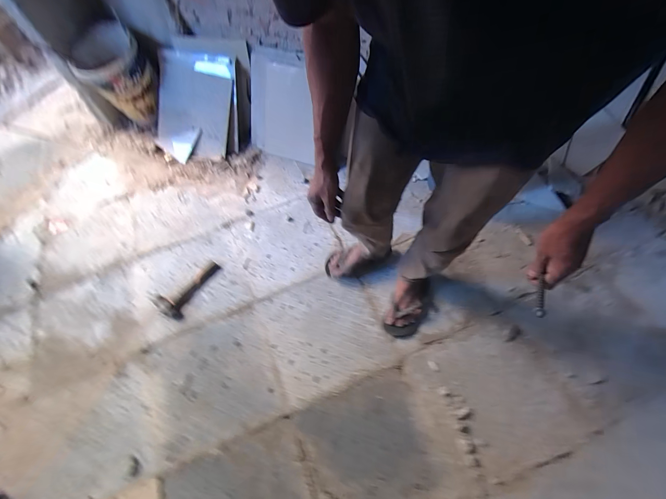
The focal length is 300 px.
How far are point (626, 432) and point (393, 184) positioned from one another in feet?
3.374

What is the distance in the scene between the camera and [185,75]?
1372mm

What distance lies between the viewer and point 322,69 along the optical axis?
472 mm

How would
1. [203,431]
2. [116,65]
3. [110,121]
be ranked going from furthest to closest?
[110,121]
[116,65]
[203,431]

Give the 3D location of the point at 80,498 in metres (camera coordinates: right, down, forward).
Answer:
(-0.715, 0.705, 0.841)

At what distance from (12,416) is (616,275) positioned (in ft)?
6.691

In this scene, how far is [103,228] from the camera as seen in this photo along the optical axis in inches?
49.82

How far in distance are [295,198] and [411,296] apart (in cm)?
65.9

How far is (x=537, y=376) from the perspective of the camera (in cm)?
89.8

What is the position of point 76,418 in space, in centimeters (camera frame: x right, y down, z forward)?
(-81.0, 53.3, 93.9)

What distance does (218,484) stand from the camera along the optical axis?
0.819 meters

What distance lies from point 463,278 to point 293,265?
2.106 feet

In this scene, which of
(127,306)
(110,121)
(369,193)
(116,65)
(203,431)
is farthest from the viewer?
(110,121)

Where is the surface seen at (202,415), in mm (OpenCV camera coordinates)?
(-398, 508, 908)

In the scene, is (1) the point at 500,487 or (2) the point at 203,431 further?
(2) the point at 203,431

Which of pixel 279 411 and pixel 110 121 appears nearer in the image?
pixel 279 411

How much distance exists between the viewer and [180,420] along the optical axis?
0.900 meters

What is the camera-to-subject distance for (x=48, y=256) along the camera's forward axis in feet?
3.973

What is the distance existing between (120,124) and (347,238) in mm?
1357

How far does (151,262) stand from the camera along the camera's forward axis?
1185 millimetres

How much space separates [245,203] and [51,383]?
911 millimetres

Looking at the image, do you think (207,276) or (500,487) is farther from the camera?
(207,276)

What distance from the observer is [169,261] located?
1.180 meters
